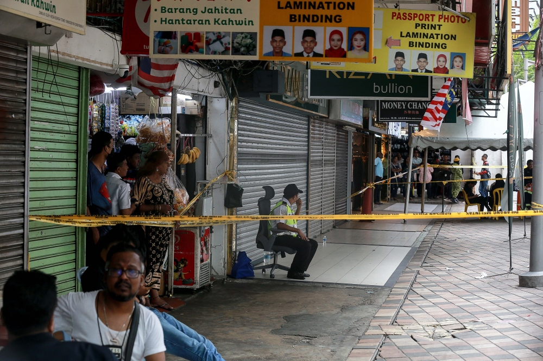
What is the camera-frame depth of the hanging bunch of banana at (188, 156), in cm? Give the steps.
Edge pixels: (177, 164), (199, 149)
Actual size across the view ≈ 36.8 cm
Apparent size = √((199 − 177)² + (164 − 149)²) = 27 px
Focal length ≈ 590 px
Distance from the camera = focal length × actual size / apparent size = 590 × 36.8 / 27 = 804.1 cm
